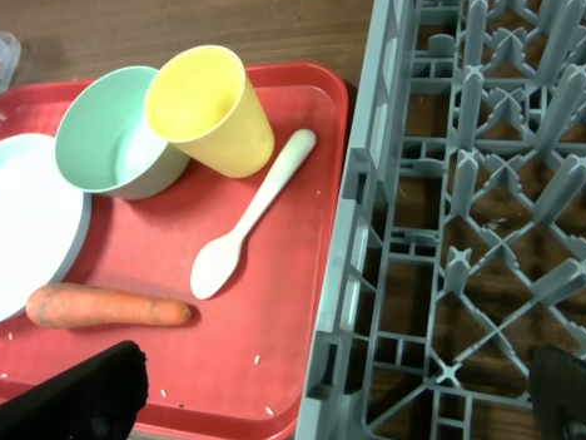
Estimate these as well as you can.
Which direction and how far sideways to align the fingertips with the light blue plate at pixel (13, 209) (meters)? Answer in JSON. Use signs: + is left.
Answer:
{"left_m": 0.315}
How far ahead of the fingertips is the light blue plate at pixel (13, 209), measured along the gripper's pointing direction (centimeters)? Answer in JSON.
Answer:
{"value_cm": 28.1}
